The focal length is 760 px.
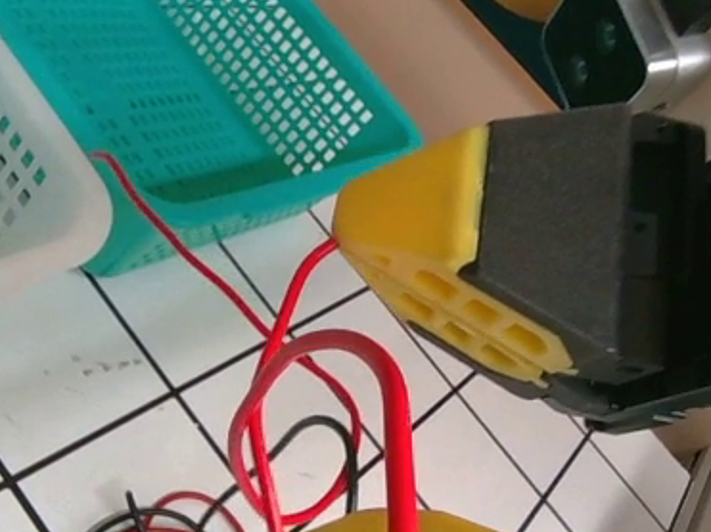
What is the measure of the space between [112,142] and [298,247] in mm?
146

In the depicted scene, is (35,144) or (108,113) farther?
(108,113)

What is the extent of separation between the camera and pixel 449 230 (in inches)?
6.22

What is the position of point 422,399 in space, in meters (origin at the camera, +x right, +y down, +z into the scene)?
(0.047, 0.094, 0.533)

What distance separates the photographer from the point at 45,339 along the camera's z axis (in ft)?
1.30

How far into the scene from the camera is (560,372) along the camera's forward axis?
17.6 cm

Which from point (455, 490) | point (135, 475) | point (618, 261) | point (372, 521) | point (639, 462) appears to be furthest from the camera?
point (639, 462)

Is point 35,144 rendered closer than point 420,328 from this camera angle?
No

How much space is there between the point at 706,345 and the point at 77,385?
32.2cm

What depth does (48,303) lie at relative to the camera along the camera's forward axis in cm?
40.9

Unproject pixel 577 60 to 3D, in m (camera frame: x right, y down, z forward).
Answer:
(0.066, -0.061, 0.225)

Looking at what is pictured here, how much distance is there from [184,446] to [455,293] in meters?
0.28

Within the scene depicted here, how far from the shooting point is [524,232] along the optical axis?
0.16 metres

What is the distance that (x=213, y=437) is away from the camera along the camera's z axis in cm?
41.8

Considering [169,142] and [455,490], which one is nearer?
[455,490]

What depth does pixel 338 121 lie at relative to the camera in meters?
0.56

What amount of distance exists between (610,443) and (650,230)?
51.5 centimetres

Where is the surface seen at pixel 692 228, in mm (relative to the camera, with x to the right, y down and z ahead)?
(76, -8, 169)

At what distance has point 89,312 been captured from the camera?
420 mm

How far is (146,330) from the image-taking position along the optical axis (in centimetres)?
43.4

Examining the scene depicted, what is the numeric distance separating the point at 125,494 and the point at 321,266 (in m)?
0.23

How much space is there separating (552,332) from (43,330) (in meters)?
0.32

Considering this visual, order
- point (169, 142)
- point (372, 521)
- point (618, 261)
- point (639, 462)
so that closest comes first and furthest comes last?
point (372, 521) < point (618, 261) < point (169, 142) < point (639, 462)
